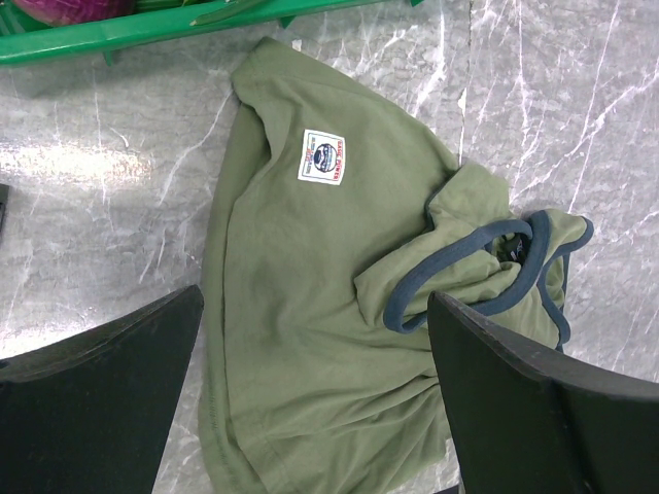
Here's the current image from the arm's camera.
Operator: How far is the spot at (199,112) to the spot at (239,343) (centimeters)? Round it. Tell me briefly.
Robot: As the crow flies, the spot at (199,112) to the spot at (239,343) is 17 cm.
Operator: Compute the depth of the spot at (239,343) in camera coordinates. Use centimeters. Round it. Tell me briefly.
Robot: The estimated depth of the spot at (239,343) from the camera is 31 cm.
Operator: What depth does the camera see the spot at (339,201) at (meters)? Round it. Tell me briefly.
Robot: The depth of the spot at (339,201) is 0.34 m.
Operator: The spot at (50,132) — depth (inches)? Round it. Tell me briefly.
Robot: From where the picture was taken, the spot at (50,132) is about 10 in away.
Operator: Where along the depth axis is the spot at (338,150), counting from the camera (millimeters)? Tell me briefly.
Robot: Relative to the camera, the spot at (338,150) sits at a depth of 327 mm.
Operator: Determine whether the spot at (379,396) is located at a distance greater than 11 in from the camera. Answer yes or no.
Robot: Yes
